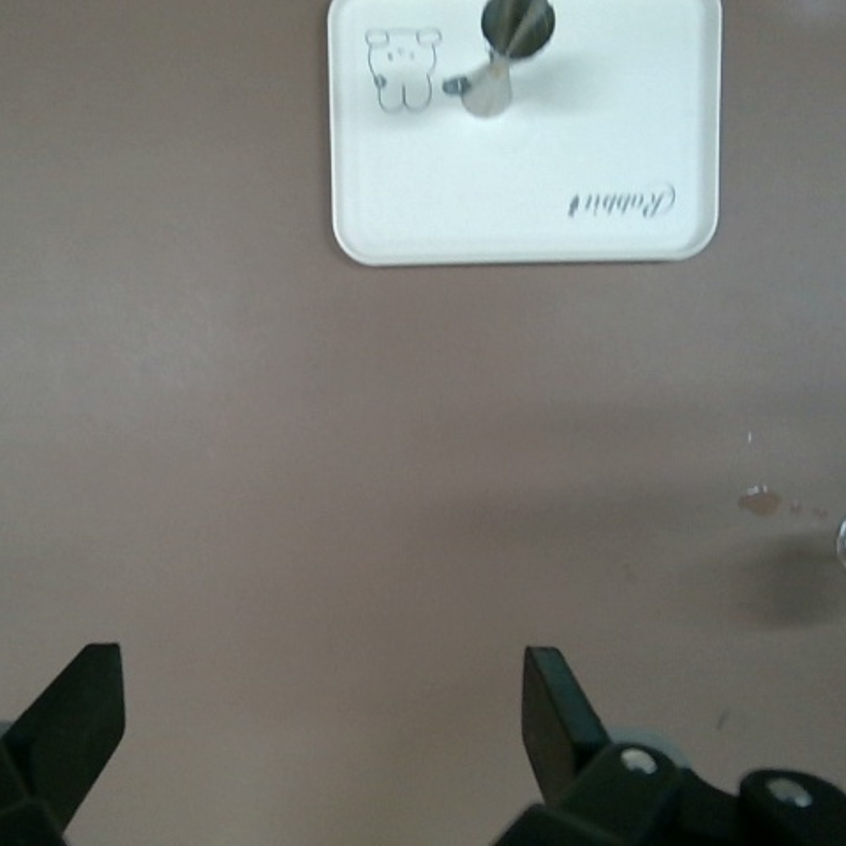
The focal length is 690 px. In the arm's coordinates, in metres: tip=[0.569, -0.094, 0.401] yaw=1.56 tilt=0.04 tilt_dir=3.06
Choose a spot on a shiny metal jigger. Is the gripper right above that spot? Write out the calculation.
Shiny metal jigger: at (519, 27)
Spot straight below the gripper: (352, 483)
Error right in the image ~ 0.116 m
Error up in the image ~ 0.307 m
Image right, in the arm's axes = (cos(yaw), sin(yaw)) = (cos(1.56), sin(1.56)) = (0.011, 1.000)
Image up, in the arm's axes = (-sin(yaw), cos(yaw)) = (-1.000, 0.011)
Move = error right * image right + error up * image up = 0.116 * (0.011, 1.000) + 0.307 * (-1.000, 0.011) = (-0.306, 0.119) m
New position = tip + move = (0.569, -0.094) + (-0.306, 0.119) = (0.263, 0.025) m
Distance to move = sqrt((-0.306)**2 + 0.119**2) = 0.328 m
Lined up (within 0.02 m)? 0.328 >= 0.02, so no
